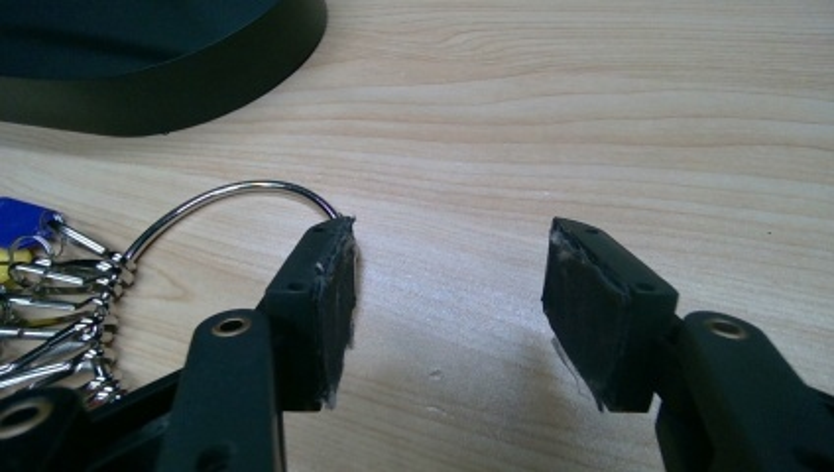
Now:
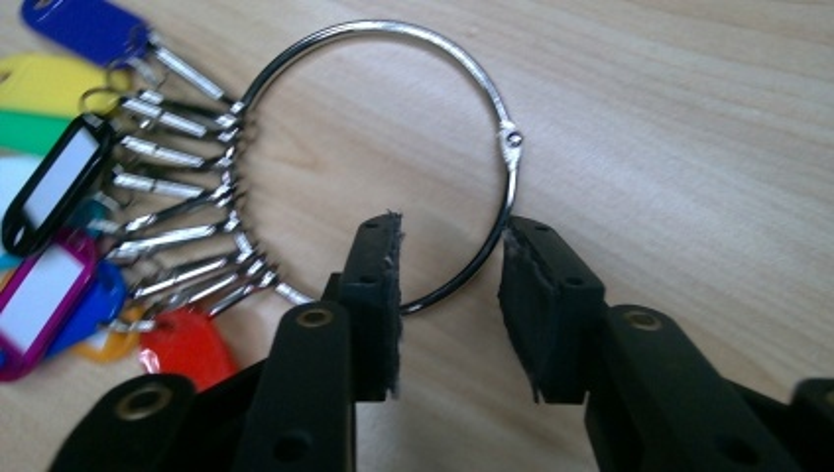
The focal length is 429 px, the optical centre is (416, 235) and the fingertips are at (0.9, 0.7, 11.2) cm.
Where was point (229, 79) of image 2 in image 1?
[119, 242]
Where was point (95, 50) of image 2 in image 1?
[5, 236]
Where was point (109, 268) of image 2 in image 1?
out of view
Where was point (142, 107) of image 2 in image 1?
[30, 269]
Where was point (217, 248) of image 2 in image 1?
[74, 384]
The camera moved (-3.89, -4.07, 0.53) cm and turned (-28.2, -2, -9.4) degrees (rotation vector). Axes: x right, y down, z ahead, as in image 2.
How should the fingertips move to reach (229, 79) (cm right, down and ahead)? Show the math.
In image 1: (119, 242)
Lens distortion: small
Without the rotation = (119, 242) rotated by (28.2, 2, 9.4) degrees = (119, -40)
Shift in y = -40 - 79 = -119 px
Pixels from centre = -40 - 235 = -275 px
Depth = (focal length · move down - pixels from centre · move ahead) / shift = (429 · (-4.07) - (-275) · 0.53) / (-119) = (-1746.03 - (-145.75)) / (-119) = -1600.28 / (-119) = 13.4 cm
Right of the camera = (x - centre x) · depth / focal length = (229 - 416) · 13.4 / 429 = -5.8 cm
Down from the camera = (y - centre y) · depth / focal length = (79 - 235) · 13.4 / 429 = -4.9 cm
Offset = (right, down, depth) - fingertips = (-5.8, -4.9, 13.4) - (0.9, 0.7, 11.2) = (-6.7, -5.6, 2.2) cm
Is that point where the fingertips would close? no
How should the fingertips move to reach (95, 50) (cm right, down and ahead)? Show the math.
In image 1: (5, 236)
Lens distortion: small
Without the rotation = (5, 236) rotated by (28.2, 2, 9.4) degrees = (-11, -70)
Shift in y = -70 - 50 = -120 px
Pixels from centre = -70 - 235 = -305 px
Depth = (focal length · move down - pixels from centre · move ahead) / shift = (429 · (-4.07) - (-305) · 0.53) / (-120) = (-1746.03 - (-161.65)) / (-120) = -1584.38 / (-120) = 13.2 cm
Right of the camera ≈ -10.0 cm
Down from the camera ≈ -5.8 cm
Offset = (right, down, depth) - fingertips = (-10.0, -5.8, 13.2) - (0.9, 0.7, 11.2) = (-10.9, -6.5, 2.0) cm
Is that point where the fingertips would close? no
